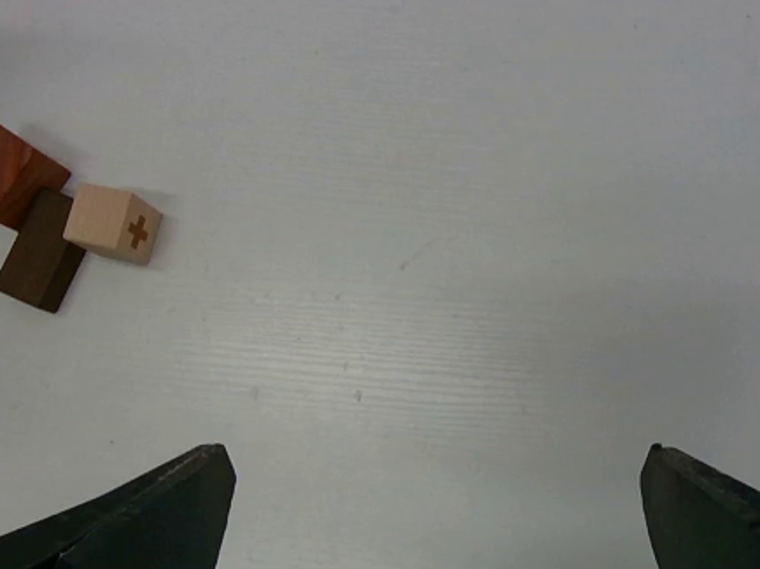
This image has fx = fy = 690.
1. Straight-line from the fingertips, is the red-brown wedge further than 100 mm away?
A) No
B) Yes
B
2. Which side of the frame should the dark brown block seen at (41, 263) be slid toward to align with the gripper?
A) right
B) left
A
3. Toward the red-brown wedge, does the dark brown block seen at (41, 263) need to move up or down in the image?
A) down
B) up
B
